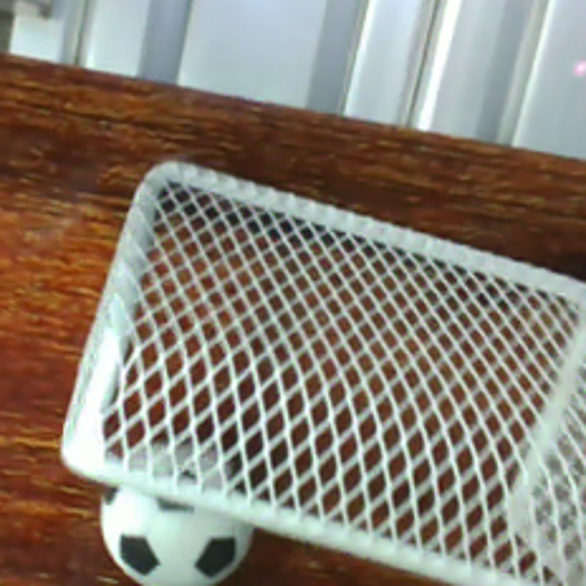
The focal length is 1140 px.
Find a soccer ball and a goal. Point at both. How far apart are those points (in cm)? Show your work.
Soccer ball: at (178, 539), depth ~ 25.0 cm
Goal: at (364, 390), depth ~ 27.4 cm
Difference in the image plane ~ 5.6 cm
Depth difference = 27.4 - 25.0 = 2.4 cm
Total distance = sqrt(difference in the image plane**2 + depth difference**2) = sqrt(5.6**2 + 2.4**2) = 6.1 cm
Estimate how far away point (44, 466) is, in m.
0.28
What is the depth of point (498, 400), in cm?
27.5
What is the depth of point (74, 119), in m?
0.27
